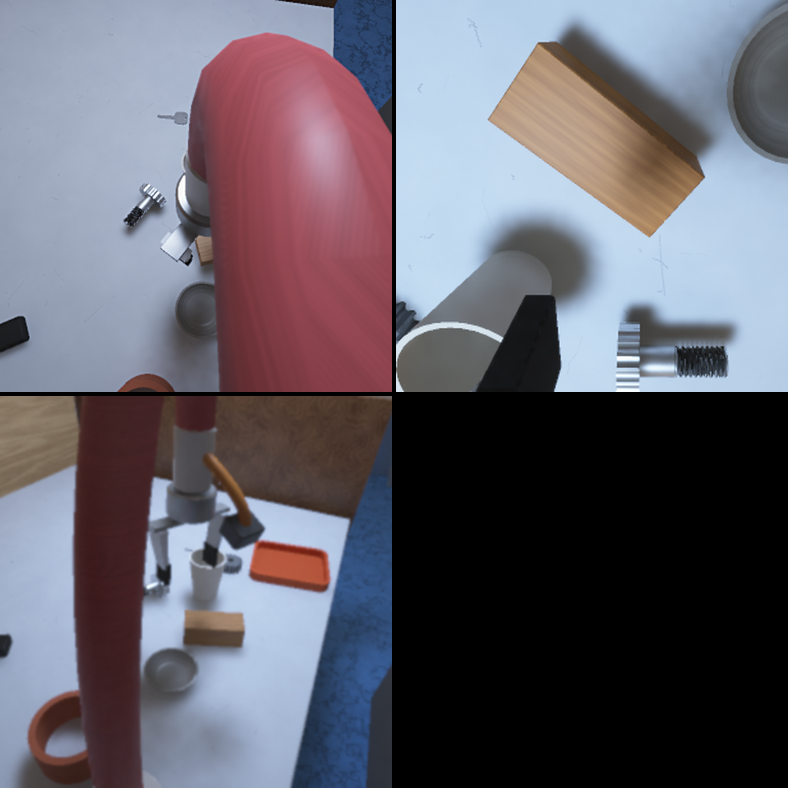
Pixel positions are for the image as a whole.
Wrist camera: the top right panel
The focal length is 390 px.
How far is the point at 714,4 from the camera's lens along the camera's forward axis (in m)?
0.192

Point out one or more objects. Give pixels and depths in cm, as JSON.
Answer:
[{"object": "bolt", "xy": [661, 361], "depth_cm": 24.0}, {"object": "block", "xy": [596, 138], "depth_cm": 18.6}, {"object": "cup", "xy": [460, 352], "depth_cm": 23.4}]

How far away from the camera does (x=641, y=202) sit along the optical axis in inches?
7.66

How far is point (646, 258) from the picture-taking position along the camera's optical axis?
25.0 centimetres

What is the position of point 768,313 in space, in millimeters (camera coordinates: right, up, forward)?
(120, -80, 254)

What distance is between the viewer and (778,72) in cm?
19.5

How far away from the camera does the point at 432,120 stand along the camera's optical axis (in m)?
0.235

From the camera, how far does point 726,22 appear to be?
0.638 feet

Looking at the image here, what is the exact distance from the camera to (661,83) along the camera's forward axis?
0.210 m

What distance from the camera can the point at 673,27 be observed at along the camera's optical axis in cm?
19.9
